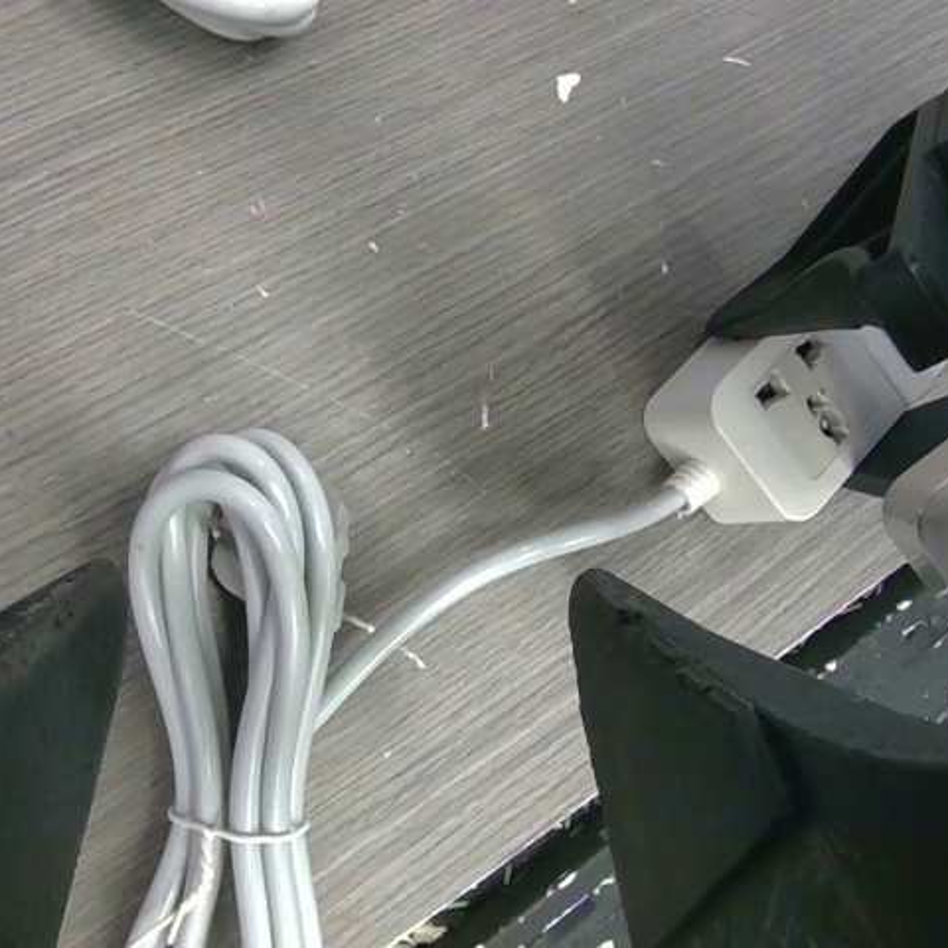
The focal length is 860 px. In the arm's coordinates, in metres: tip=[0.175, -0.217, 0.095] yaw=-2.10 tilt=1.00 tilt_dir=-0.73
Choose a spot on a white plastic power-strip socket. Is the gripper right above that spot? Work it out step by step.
White plastic power-strip socket: at (775, 409)
Where the gripper would land: (290, 576)
Offset right in the image ≈ 0.138 m
Offset up in the image ≈ 0.045 m
Image right, in the arm's axes = (cos(yaw), sin(yaw)) = (cos(-2.10), sin(-2.10)) = (-0.505, -0.863)
Image up, in the arm's axes = (-sin(yaw), cos(yaw)) = (0.863, -0.505)
Move = offset right × image right + offset up × image up = 0.138 × (-0.505, -0.863) + 0.045 × (0.863, -0.505) = (-0.031, -0.142) m
New position = tip + move = (0.175, -0.217) + (-0.031, -0.142) = (0.144, -0.359) m
Distance to move = √((-0.031)² + (-0.142)²) = 0.145 m
Lined up (within 0.02 m)? 0.145 ≥ 0.02, so no
